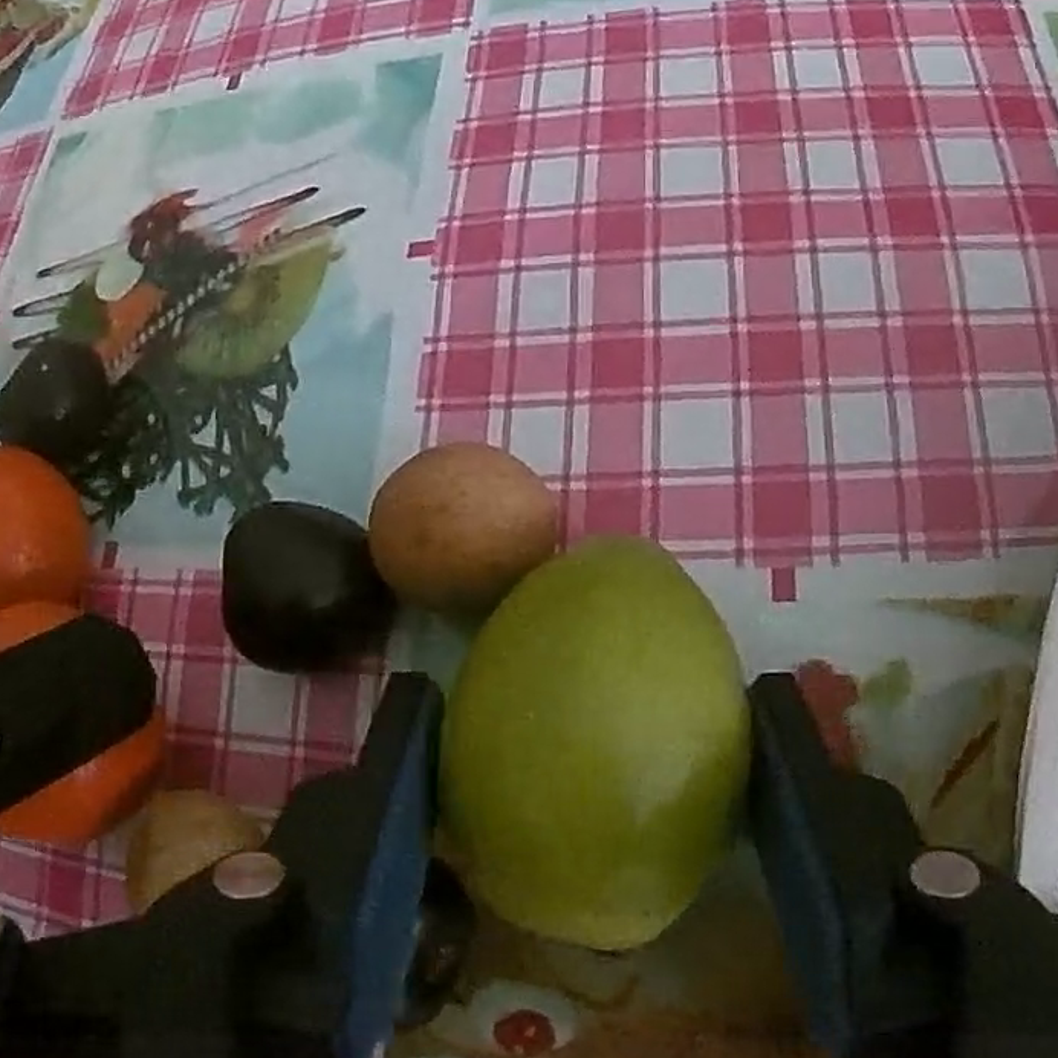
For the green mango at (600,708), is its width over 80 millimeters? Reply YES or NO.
NO
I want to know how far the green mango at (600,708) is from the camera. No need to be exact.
103 millimeters
